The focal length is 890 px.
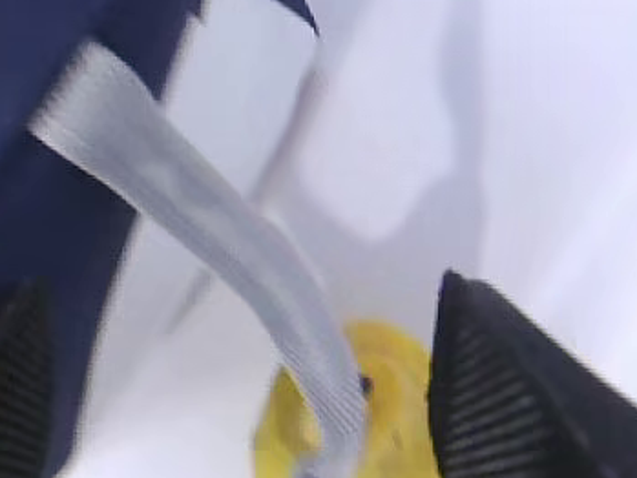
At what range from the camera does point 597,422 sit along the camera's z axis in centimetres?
8.7

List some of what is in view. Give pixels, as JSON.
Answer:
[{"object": "pear", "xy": [378, 451]}]

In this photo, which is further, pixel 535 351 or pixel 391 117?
pixel 391 117

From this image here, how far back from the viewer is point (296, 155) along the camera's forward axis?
0.41 metres

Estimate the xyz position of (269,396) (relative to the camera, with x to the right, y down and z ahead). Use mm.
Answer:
(-20, 64, 373)

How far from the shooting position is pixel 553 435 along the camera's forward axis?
86 mm

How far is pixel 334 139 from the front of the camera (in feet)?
1.32

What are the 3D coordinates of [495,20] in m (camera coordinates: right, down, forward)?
(0.079, -0.097, 0.401)

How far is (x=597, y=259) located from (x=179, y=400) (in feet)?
0.59

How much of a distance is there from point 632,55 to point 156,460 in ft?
0.86

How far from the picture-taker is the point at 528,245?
0.37 m

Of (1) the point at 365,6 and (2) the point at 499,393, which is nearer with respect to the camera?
(2) the point at 499,393

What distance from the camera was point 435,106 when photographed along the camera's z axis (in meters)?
0.40

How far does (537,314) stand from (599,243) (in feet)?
0.12

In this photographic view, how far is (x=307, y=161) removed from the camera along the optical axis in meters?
0.40

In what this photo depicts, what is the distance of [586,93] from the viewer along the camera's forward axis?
383 millimetres

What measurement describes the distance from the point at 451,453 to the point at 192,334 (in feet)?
0.94
